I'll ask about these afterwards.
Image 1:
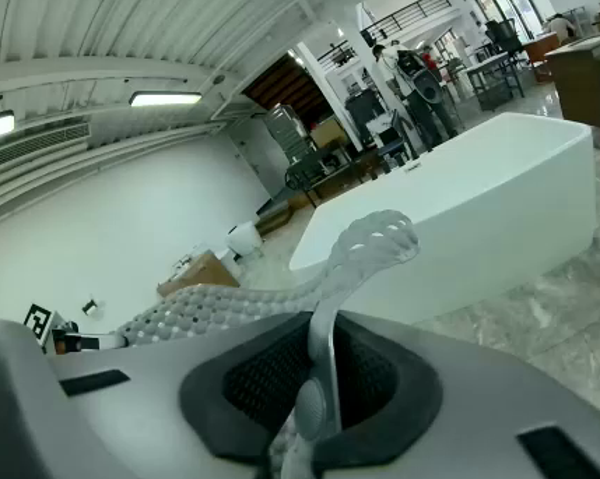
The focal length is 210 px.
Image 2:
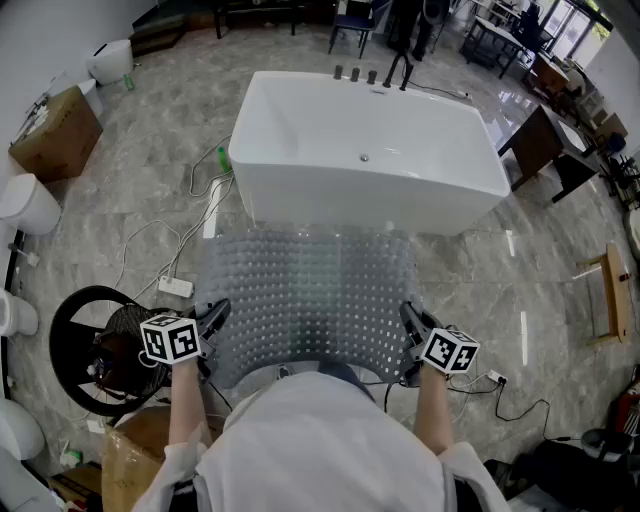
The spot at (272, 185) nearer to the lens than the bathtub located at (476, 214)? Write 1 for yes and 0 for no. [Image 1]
0
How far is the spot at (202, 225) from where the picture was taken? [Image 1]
3.51 m
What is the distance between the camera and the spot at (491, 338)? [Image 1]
0.64 m
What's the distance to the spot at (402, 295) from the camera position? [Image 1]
0.89 m
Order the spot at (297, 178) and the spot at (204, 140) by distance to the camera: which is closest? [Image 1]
the spot at (297, 178)
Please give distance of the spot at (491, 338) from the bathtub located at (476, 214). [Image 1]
0.53 m
